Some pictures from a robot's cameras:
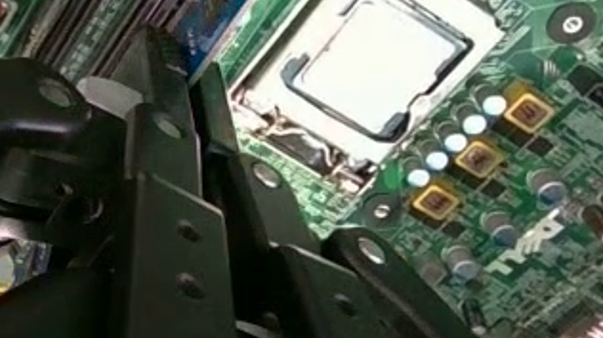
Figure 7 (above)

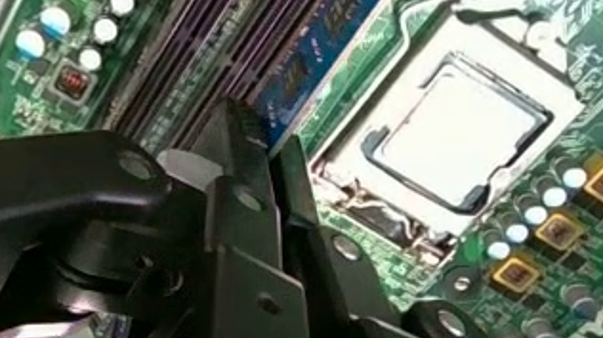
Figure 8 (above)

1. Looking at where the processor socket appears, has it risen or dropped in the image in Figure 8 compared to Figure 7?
dropped
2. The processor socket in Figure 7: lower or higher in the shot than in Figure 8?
higher
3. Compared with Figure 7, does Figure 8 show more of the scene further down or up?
up
